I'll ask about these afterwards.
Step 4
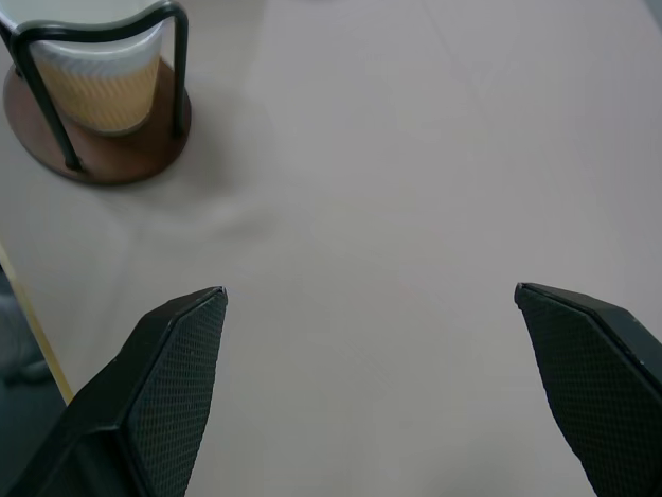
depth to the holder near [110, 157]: 26.1 cm
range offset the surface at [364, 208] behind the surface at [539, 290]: 23.8 cm
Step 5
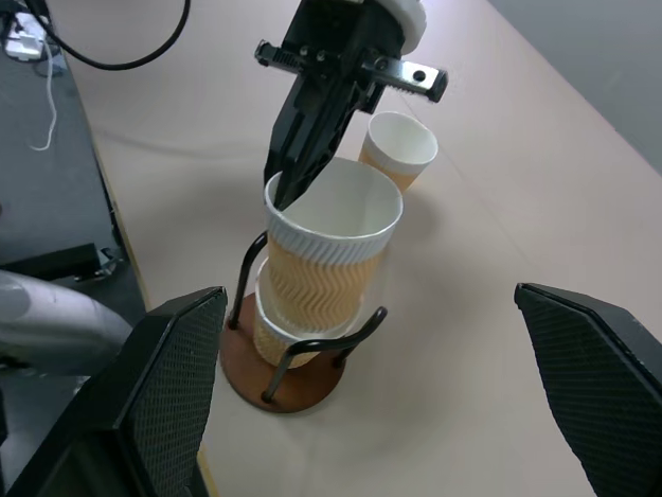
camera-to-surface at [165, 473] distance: 6.6 cm
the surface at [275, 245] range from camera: 21.9 cm
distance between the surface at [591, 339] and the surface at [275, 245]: 16.4 cm
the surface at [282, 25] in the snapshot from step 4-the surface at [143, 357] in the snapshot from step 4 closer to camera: the surface at [143, 357] in the snapshot from step 4
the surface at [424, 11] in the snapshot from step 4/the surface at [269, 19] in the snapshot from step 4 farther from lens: the surface at [424, 11] in the snapshot from step 4
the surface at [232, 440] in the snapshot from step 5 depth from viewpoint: 30.5 cm
